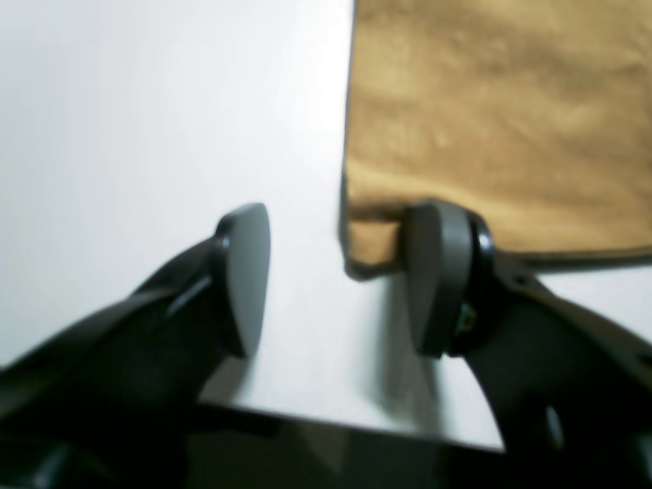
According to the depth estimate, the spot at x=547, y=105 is 12.0 centimeters from the camera.
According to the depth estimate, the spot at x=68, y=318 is 12.9 centimeters from the camera.
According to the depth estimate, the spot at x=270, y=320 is 12.3 centimeters from the camera.
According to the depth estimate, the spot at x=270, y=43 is 13.4 centimeters from the camera.
